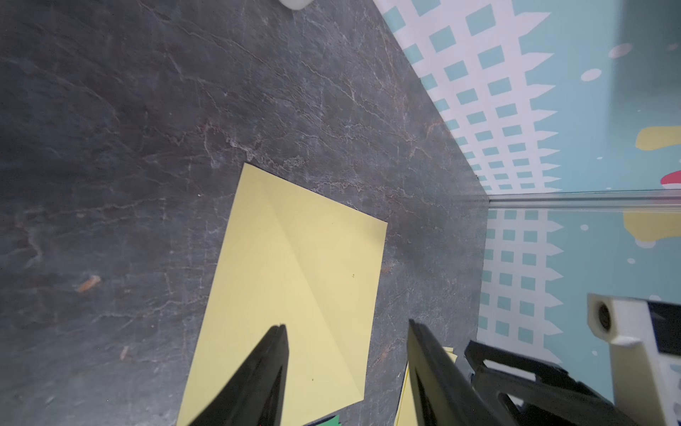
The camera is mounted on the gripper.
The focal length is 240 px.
* **the yellow sheet located at 301,255 left-right relation to gripper:** left
* **depth at the yellow sheet located at 301,255:** 20.8 centimeters
